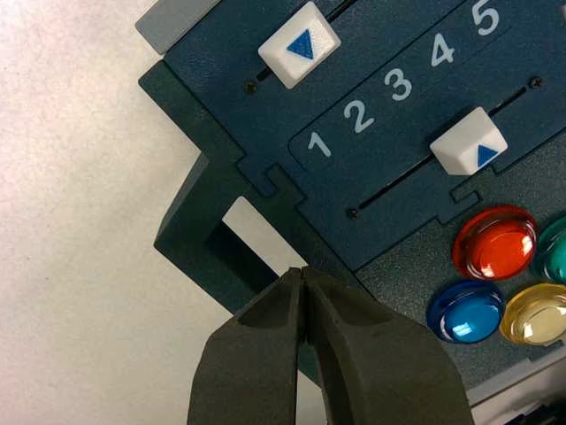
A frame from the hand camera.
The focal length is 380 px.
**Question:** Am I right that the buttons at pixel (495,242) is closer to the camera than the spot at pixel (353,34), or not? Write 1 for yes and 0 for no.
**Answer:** 0

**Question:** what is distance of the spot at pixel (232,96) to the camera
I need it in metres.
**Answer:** 0.122 m

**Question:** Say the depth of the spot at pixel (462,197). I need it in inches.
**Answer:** 5.7 in

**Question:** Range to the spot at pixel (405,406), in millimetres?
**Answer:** 69 mm

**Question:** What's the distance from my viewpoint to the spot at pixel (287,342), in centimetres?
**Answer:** 8.2 cm

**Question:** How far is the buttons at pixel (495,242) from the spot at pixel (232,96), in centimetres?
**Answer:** 11.0 cm

